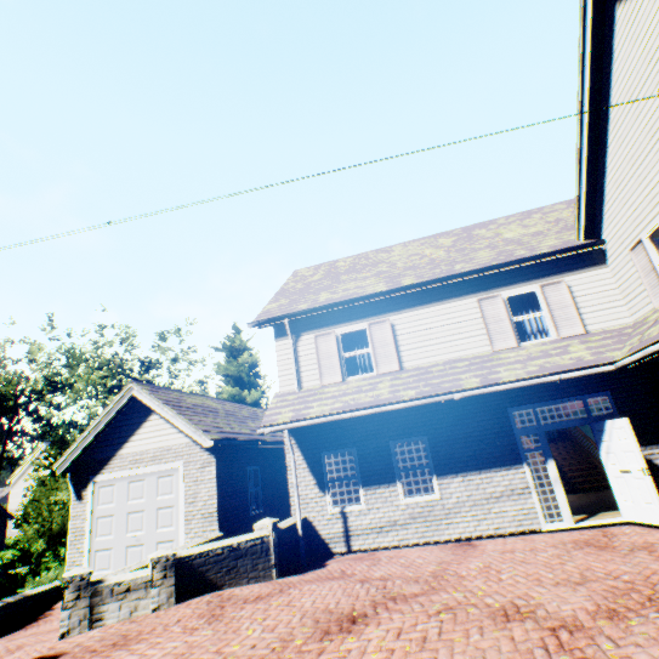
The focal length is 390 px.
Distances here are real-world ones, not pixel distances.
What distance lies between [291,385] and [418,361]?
3.94 meters

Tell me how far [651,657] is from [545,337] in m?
8.13

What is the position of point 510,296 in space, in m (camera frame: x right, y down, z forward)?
(5.47, -1.01, 11.60)

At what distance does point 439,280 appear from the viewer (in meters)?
11.4

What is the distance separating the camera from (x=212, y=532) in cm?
1155

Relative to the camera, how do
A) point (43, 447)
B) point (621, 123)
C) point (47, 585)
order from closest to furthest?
1. point (621, 123)
2. point (47, 585)
3. point (43, 447)

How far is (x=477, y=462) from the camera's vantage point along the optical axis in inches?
402

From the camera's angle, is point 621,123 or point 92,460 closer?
point 621,123

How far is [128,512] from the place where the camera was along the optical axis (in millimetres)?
12472

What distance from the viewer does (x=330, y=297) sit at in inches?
505

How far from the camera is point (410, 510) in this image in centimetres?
1033

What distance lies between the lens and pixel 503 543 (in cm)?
907

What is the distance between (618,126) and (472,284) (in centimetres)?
498

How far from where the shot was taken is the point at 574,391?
33.0 feet

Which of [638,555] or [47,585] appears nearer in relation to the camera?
[638,555]

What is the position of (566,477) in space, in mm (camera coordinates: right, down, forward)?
(8841, 5498, 14475)

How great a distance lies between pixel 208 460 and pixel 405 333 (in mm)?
7247

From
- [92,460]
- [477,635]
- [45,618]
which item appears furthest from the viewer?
[92,460]

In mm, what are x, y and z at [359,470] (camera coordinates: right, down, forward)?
(862, 3913, 10944)

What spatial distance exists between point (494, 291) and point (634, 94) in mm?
5364

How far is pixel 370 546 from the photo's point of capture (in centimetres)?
1035

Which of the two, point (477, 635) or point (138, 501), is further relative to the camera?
point (138, 501)

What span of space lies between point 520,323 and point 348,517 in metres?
7.34
